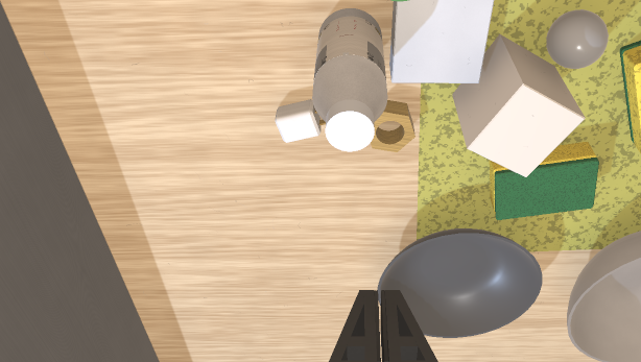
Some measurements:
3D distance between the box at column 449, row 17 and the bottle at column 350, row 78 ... 9.9 cm
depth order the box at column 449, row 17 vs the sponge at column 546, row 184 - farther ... The sponge
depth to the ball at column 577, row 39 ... 37.9 cm
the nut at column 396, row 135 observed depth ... 47.6 cm
